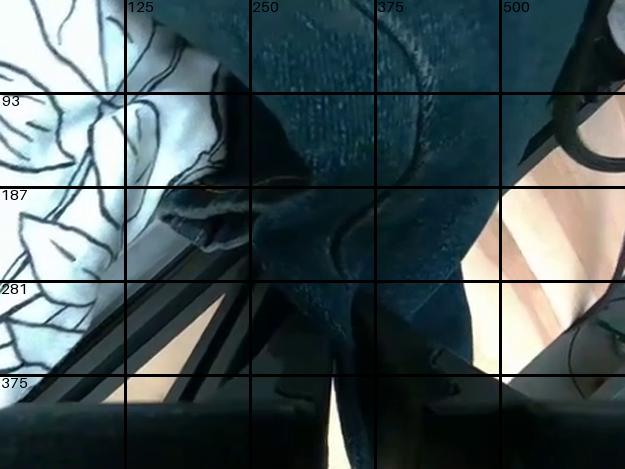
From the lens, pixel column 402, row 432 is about 2.8 inches away.
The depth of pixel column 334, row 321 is 3.3 inches.
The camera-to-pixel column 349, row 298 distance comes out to 3.5 inches.
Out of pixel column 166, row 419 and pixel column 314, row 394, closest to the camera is pixel column 166, row 419.
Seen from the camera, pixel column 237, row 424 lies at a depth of 1.3 inches.
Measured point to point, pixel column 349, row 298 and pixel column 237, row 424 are 2.2 inches apart.
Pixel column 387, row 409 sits 3.0 inches from the camera.
